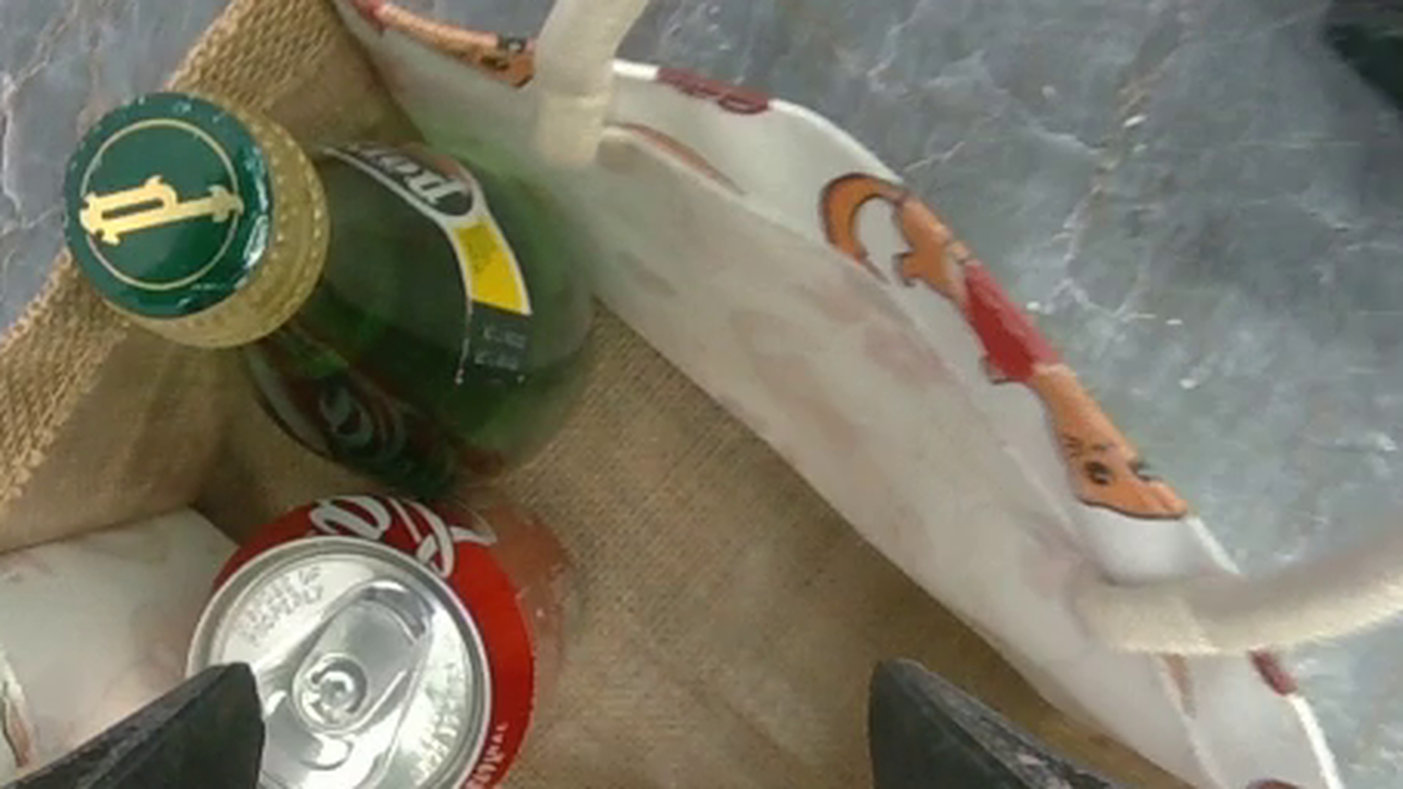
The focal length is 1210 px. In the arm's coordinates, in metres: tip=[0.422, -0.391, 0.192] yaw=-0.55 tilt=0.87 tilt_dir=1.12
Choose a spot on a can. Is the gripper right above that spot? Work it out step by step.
Can: at (396, 624)
Where the gripper would land: (640, 583)
Error right in the picture ≈ -0.035 m
Error up in the picture ≈ 0.001 m
Picture right, in the arm's axes = (cos(yaw), sin(yaw)) = (cos(-0.55), sin(-0.55)) = (0.853, -0.523)
Picture up, in the arm's axes = (-sin(yaw), cos(yaw)) = (0.523, 0.853)
Move = error right × picture right + error up × picture up = -0.035 × (0.853, -0.523) + 0.001 × (0.523, 0.853) = (-0.029, 0.019) m
Goal = tip + move = (0.422, -0.391) + (-0.029, 0.019) = (0.393, -0.372) m
Distance to move = √((-0.029)² + 0.019²) = 0.035 m
Lined up (within 0.02 m)? 0.035 ≥ 0.02, so no
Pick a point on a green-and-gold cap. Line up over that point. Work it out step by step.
Green-and-gold cap: at (192, 198)
Where the gripper would land: (640, 583)
Error right in the picture ≈ -0.036 m
Error up in the picture ≈ 0.055 m
Picture right, in the arm's axes = (cos(yaw), sin(yaw)) = (cos(-0.55), sin(-0.55)) = (0.853, -0.523)
Picture up, in the arm's axes = (-sin(yaw), cos(yaw)) = (0.523, 0.853)
Move = error right × picture right + error up × picture up = -0.036 × (0.853, -0.523) + 0.055 × (0.523, 0.853) = (-0.002, 0.066) m
Goal = tip + move = (0.422, -0.391) + (-0.002, 0.066) = (0.420, -0.325) m
Distance to move = √((-0.002)² + 0.066²) = 0.066 m
Already lined up (within 0.02 m)? 0.066 ≥ 0.02, so no
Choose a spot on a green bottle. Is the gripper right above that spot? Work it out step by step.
Green bottle: at (405, 300)
Where the gripper would land: (640, 583)
Error right in the picture ≈ -0.027 m
Error up in the picture ≈ 0.053 m
Picture right, in the arm's axes = (cos(yaw), sin(yaw)) = (cos(-0.55), sin(-0.55)) = (0.853, -0.523)
Picture up, in the arm's axes = (-sin(yaw), cos(yaw)) = (0.523, 0.853)
Move = error right × picture right + error up × picture up = -0.027 × (0.853, -0.523) + 0.053 × (0.523, 0.853) = (0.005, 0.059) m
Goal = tip + move = (0.422, -0.391) + (0.005, 0.059) = (0.427, -0.332) m
Distance to move = √(0.005² + 0.059²) = 0.059 m
Lined up (within 0.02 m)? 0.059 ≥ 0.02, so no
